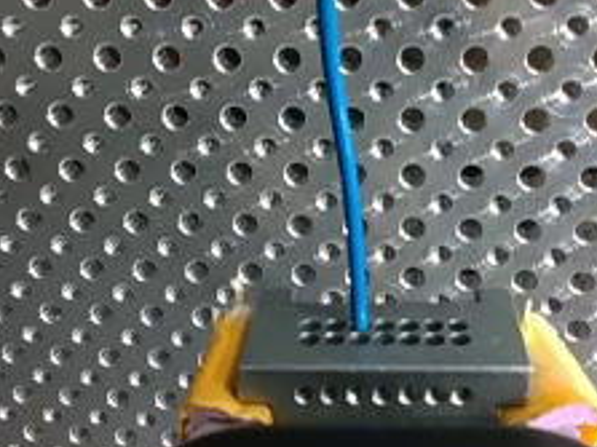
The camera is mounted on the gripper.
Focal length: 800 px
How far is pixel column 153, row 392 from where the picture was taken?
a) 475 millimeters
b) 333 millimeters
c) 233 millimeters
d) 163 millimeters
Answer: b
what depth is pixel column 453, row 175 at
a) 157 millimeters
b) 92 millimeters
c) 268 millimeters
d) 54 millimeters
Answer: c
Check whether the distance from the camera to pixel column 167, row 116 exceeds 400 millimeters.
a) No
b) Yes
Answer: a
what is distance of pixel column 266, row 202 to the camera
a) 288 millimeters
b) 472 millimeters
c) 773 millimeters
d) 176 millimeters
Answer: a
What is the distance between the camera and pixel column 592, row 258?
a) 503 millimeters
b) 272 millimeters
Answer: b
